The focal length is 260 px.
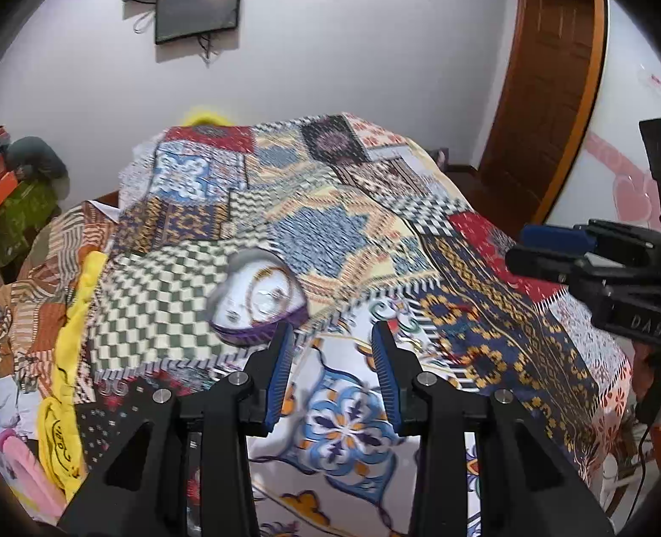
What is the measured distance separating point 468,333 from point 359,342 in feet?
0.333

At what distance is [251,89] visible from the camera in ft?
3.413

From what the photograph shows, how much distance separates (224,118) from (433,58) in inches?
51.57

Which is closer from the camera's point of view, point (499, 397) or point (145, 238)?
point (499, 397)

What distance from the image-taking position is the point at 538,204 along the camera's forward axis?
1.335 meters

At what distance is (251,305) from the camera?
242mm

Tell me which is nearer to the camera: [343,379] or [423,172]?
[343,379]

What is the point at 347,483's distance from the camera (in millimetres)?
125

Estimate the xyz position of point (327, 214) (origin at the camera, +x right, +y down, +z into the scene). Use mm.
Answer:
(-4, -75, 359)

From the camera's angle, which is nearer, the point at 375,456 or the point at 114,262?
the point at 375,456

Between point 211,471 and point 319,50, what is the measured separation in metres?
1.490

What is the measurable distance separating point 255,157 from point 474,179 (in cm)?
196.9

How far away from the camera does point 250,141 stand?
0.626 m

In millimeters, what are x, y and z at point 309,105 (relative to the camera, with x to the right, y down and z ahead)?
(-116, -877, 1213)

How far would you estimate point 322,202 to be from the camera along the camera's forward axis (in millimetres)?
383

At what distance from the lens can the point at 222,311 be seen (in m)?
0.237

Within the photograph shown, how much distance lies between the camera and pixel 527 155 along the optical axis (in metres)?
1.338

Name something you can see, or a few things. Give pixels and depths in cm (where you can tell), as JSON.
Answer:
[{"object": "patchwork bedspread", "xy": [342, 227], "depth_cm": 33.6}, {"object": "yellow cloth", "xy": [64, 337]}, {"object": "red-and-gold bracelet", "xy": [269, 294]}, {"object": "heart-shaped purple box", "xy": [254, 325], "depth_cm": 22.5}, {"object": "wooden door", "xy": [546, 95]}]
